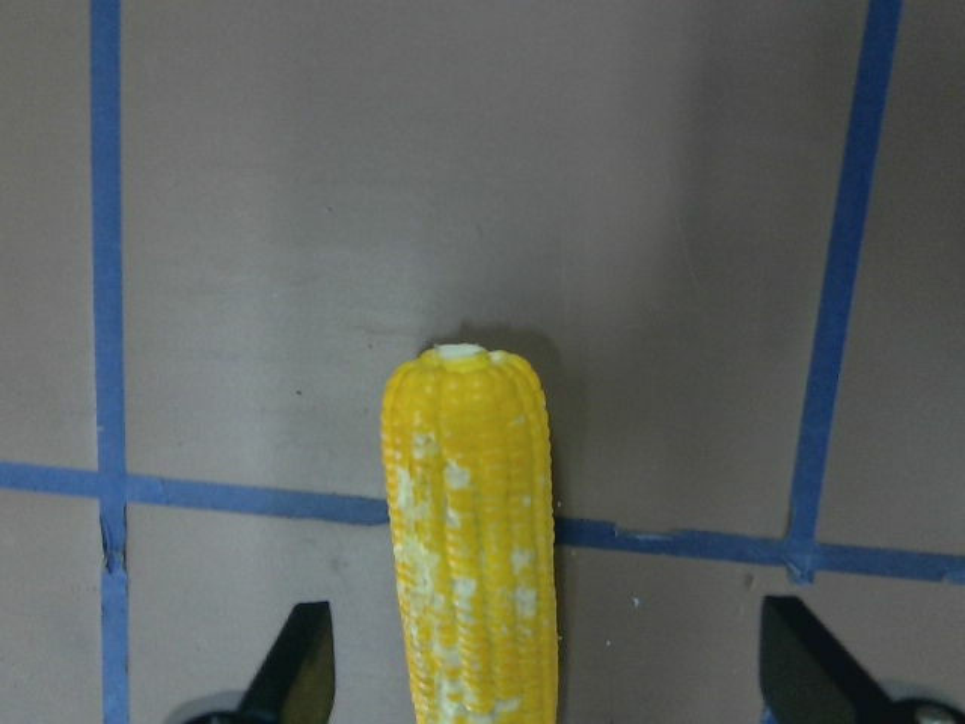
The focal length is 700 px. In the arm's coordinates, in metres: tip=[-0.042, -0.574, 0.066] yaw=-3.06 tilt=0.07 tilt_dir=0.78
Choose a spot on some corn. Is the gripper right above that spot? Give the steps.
Corn: at (463, 414)
Spot straight below the gripper: (538, 550)
Gap right in the image ≈ -0.020 m
Gap up in the image ≈ 0.041 m
Image right, in the arm's axes = (cos(yaw), sin(yaw)) = (cos(-3.06), sin(-3.06)) = (-0.997, -0.082)
Image up, in the arm's axes = (-sin(yaw), cos(yaw)) = (0.082, -0.997)
Move = gap right × image right + gap up × image up = -0.020 × (-0.997, -0.082) + 0.041 × (0.082, -0.997) = (0.023, -0.039) m
Goal = tip + move = (-0.042, -0.574) + (0.023, -0.039) = (-0.019, -0.613) m
Length of the move = √(0.023² + (-0.039)²) = 0.045 m
Lined up (within 0.02 m)? 0.045 ≥ 0.02, so no
